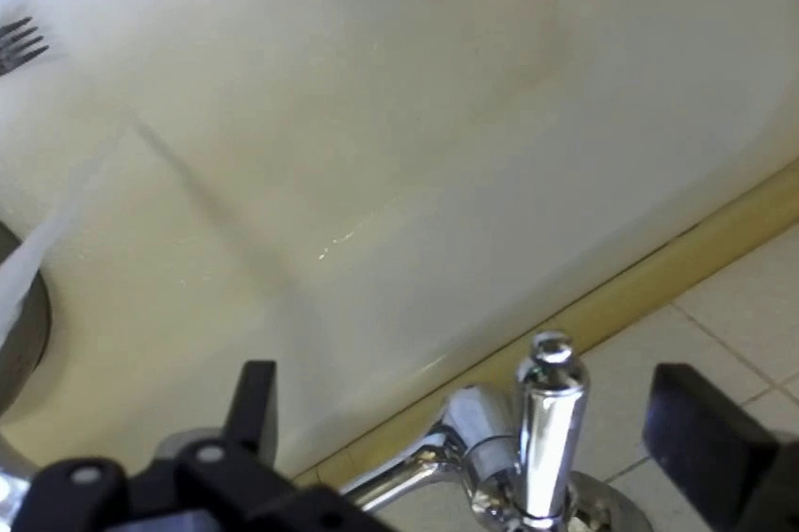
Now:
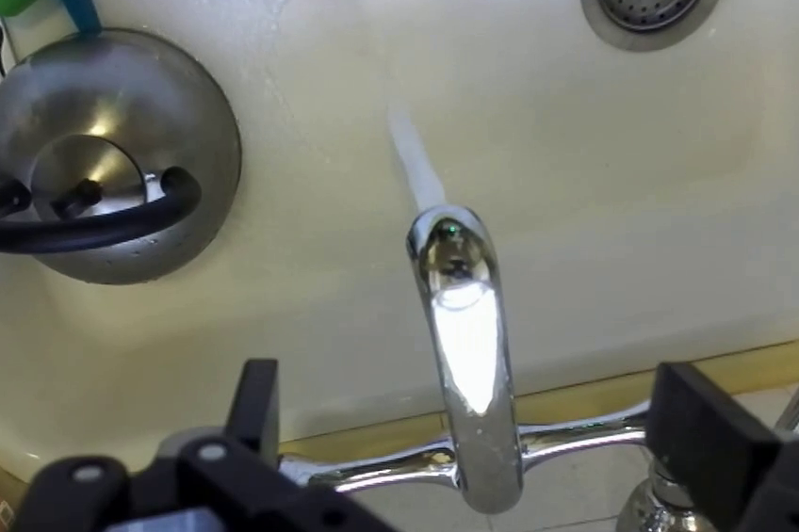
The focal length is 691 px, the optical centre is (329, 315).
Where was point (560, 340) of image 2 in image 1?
[420, 335]
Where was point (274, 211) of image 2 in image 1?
[99, 303]
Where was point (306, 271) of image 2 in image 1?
[163, 349]
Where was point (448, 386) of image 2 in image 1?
out of view
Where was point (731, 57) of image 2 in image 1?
out of view
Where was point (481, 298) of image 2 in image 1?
out of view
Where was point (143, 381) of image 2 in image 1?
hidden
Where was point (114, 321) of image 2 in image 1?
out of view
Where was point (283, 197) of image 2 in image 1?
[100, 286]
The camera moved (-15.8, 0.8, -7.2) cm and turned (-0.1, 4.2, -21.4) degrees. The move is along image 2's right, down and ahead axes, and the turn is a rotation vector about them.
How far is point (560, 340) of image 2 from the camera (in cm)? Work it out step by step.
Same point in image 1: (420, 335)
Lens distortion: small
Without the rotation = (420, 335) rotated by (0.1, -4.2, 21.4) degrees = (357, 356)
Parallax in x = 357 - 560 = -203 px
Pixels from centre = 357 - 329 = 28 px
Depth = (focal length × move right - pixels from centre × move ahead) / parallax = (691 × (-15.8) - 28 × (-7.2)) / (-203) = (-10917.8 - (-201.6)) / (-203) = -10716.2 / (-203) = 52.8 cm
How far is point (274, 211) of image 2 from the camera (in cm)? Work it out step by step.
Same point in image 1: (99, 303)
Lens distortion: small
Without the rotation = (99, 303) rotated by (0.1, -4.2, 21.4) degrees = (64, 207)
Parallax in x = 64 - 274 = -210 px
Pixels from centre = 64 - 329 = -265 px
Depth = (focal length × move right - pixels from centre × move ahead) / parallax = (691 × (-15.8) - (-265) × (-7.2)) / (-210) = (-10917.8 - 1908) / (-210) = -12825.8 / (-210) = 61.1 cm
